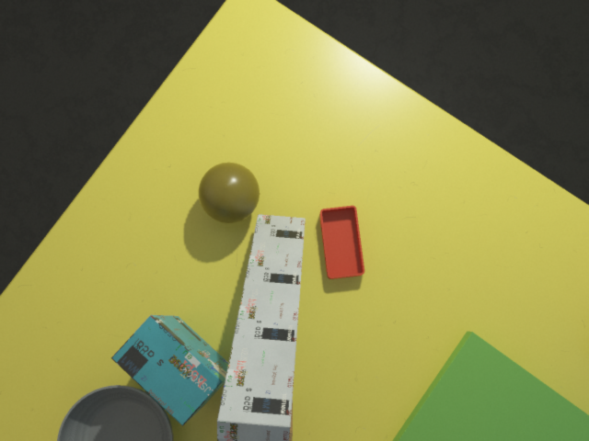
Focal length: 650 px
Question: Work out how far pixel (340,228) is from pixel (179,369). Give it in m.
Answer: 0.216

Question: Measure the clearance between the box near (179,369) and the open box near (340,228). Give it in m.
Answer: 0.121

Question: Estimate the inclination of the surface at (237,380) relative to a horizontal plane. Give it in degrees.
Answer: 50

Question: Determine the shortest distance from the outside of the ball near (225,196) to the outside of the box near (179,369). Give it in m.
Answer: 0.095

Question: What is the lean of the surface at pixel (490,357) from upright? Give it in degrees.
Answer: 90

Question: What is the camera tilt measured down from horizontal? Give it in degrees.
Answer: 81

